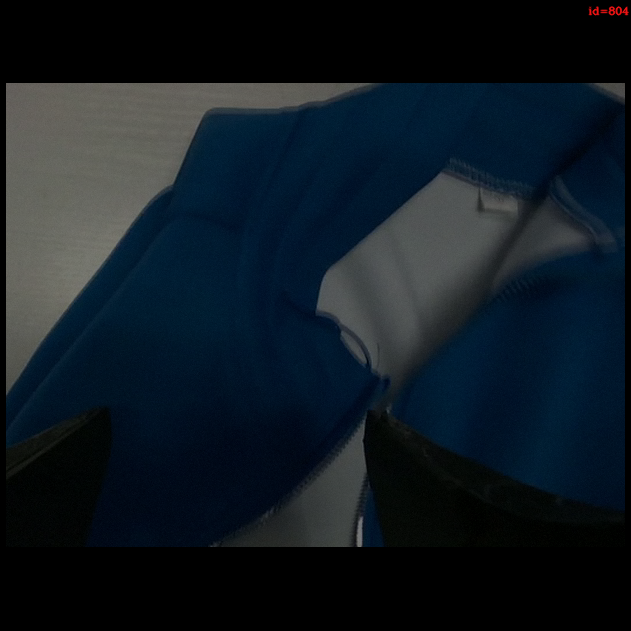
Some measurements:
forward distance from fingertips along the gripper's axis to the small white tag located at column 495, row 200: 145 mm
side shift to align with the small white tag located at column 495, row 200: 136 mm right
